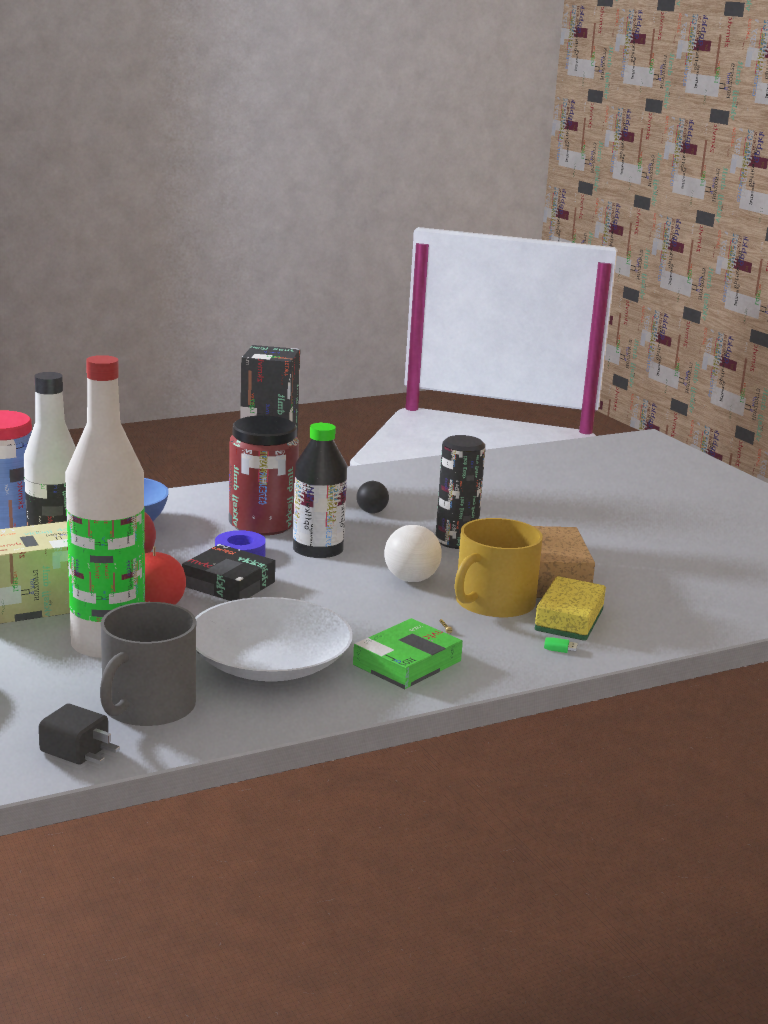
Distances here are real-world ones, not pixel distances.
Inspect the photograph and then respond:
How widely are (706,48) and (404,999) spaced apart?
3015 millimetres

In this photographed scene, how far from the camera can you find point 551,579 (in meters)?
1.57

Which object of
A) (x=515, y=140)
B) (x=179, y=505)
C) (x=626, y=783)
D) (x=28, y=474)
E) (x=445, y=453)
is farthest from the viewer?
(x=515, y=140)

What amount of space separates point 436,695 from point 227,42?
3.10 metres

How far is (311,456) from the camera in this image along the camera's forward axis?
5.320 feet

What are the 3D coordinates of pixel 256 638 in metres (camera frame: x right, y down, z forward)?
(-0.134, 0.133, 1.440)

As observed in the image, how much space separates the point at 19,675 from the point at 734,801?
4.982ft

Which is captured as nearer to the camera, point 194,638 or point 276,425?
point 194,638

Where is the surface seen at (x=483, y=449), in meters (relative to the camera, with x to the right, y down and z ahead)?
(0.121, -0.076, 1.668)

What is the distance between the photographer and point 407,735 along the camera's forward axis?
131.9 centimetres

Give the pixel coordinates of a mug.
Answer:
(497,569)

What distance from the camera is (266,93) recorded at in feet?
13.48

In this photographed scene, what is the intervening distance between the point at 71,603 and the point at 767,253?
2.97 m

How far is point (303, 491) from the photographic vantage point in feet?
5.35

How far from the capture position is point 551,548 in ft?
5.26

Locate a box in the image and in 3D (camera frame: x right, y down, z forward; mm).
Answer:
[229,573], at (-172, 68, 1530)

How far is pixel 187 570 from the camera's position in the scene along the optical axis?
5.079ft

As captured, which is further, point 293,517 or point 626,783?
point 626,783

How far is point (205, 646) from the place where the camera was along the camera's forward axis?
1.39 meters
